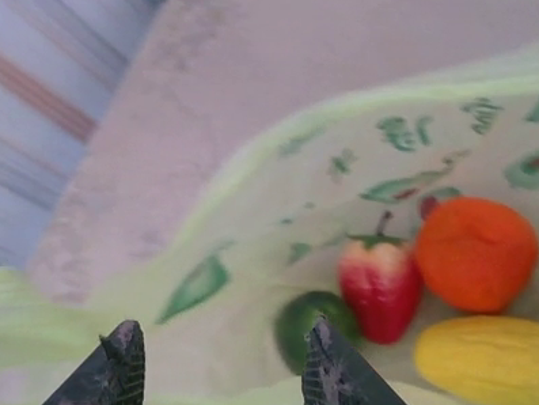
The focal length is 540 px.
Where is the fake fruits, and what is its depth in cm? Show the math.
Pixel: (477, 252)
Edge pixels: (454, 306), (495, 203)
Span in pixels = √((495 - 454)² + (306 - 203)²) = 111 px
Actual span ≈ 6.9 cm
Distance = focal length · actual span / span in pixels = 540 · 6.9 / 111 = 33.6 cm
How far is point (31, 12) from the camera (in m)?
0.660
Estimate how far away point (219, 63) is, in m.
0.614
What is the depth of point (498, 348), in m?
0.307
